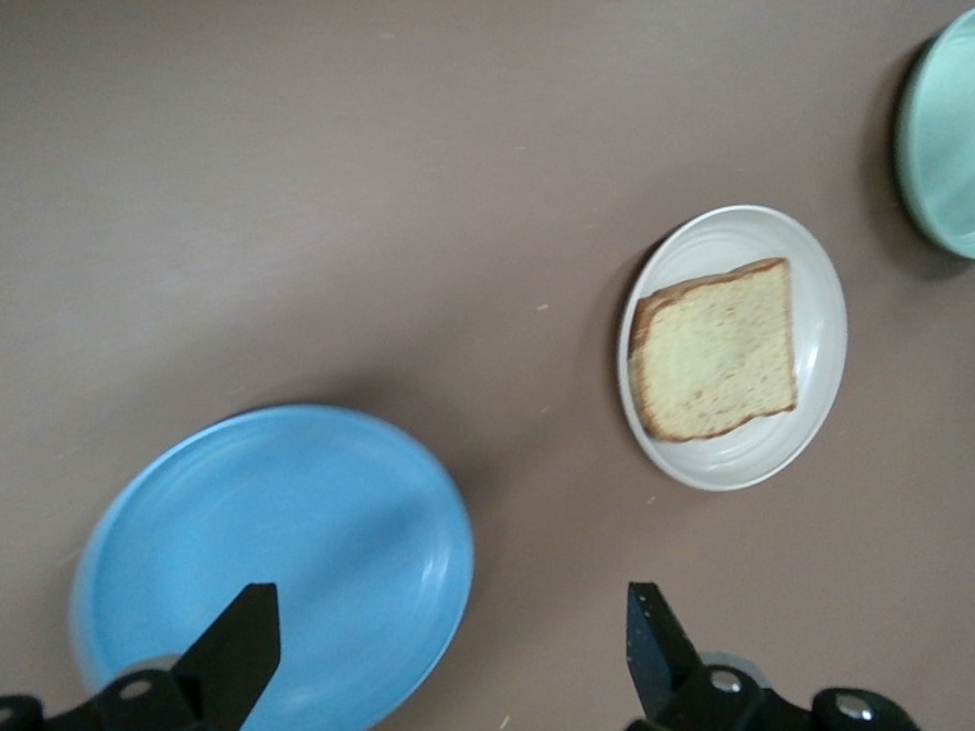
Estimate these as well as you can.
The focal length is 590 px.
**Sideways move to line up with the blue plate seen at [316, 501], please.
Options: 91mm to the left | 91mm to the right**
91mm to the left

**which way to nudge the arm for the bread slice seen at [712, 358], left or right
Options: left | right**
right

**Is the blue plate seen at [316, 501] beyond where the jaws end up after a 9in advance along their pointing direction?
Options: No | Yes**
No

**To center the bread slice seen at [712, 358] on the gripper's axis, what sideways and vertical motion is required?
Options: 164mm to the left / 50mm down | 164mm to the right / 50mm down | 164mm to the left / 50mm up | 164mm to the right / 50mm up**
164mm to the right / 50mm up

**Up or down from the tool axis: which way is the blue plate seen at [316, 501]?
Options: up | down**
down

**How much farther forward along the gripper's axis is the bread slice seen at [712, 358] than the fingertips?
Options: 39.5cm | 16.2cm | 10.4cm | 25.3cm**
25.3cm

